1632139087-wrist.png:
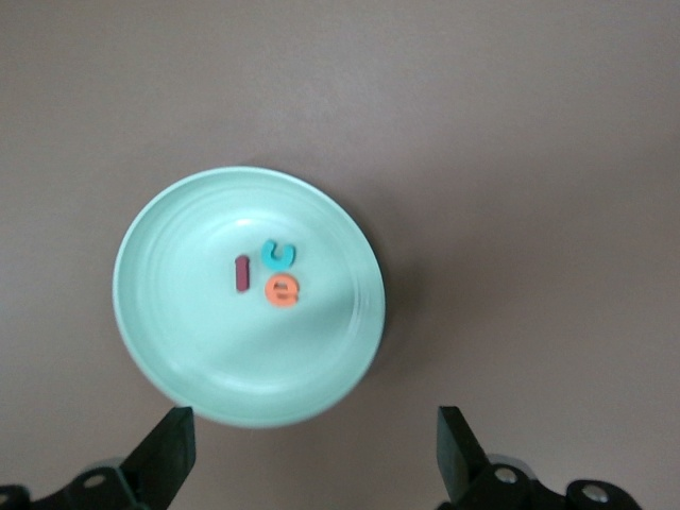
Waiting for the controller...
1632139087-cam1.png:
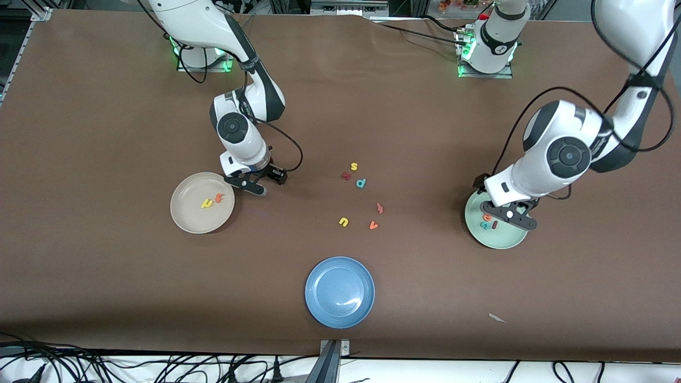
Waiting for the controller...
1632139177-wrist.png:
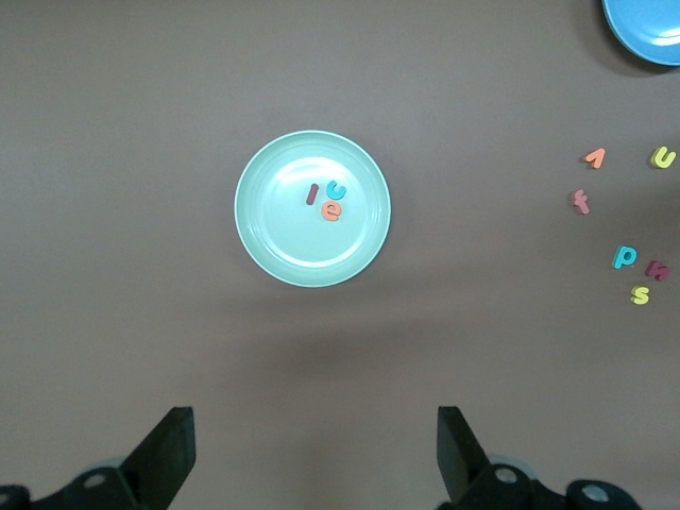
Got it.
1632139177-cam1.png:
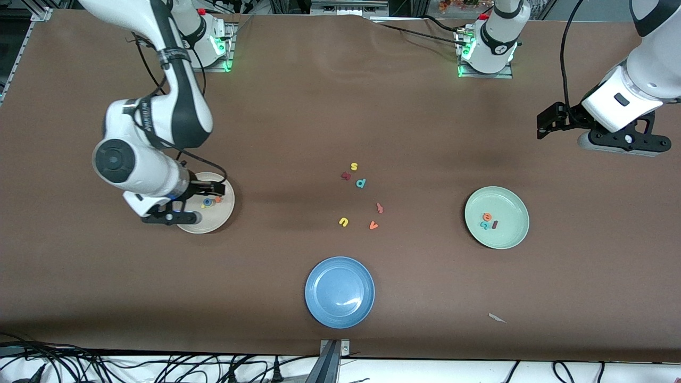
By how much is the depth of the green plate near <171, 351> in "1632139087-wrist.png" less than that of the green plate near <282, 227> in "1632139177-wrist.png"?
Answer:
221 millimeters
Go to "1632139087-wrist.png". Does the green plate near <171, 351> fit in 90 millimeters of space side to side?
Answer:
no
